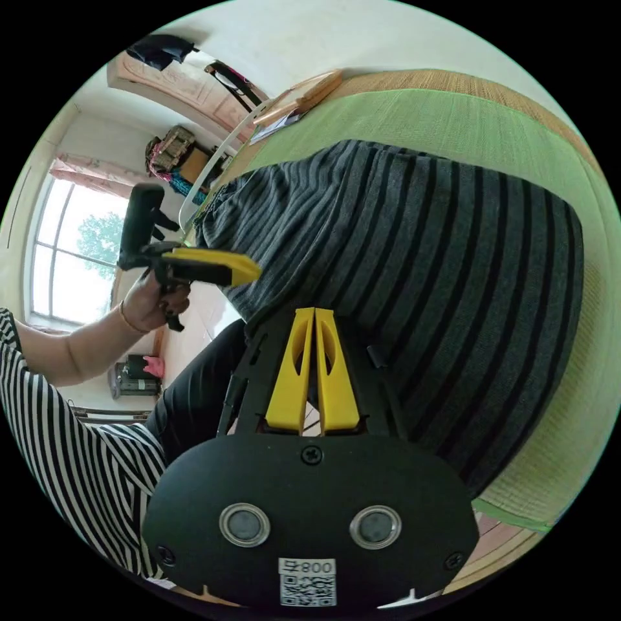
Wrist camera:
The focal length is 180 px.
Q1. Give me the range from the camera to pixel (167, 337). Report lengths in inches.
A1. Its depth is about 102.0 in.

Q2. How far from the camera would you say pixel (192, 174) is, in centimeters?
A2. Looks like 165.3 cm.

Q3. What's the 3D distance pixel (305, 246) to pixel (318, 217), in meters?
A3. They're about 0.059 m apart.

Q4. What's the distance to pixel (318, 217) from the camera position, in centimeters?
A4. I'd say 27.9 cm.

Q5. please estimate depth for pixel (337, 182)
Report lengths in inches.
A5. Somewhere near 10.6 in.

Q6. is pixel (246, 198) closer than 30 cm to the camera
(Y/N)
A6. N

